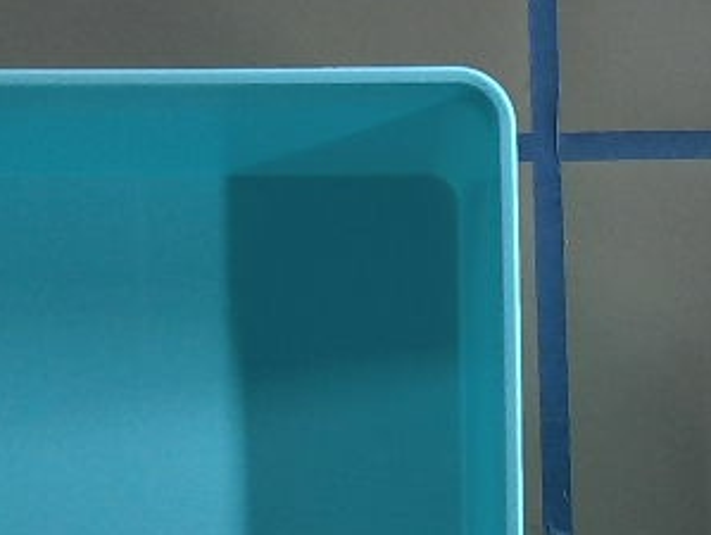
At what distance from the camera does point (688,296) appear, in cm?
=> 37.4 centimeters.
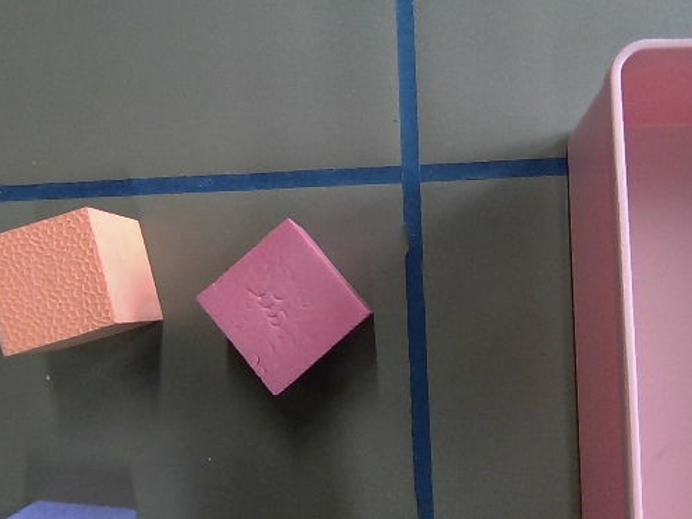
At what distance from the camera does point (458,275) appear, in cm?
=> 36.2 centimeters.
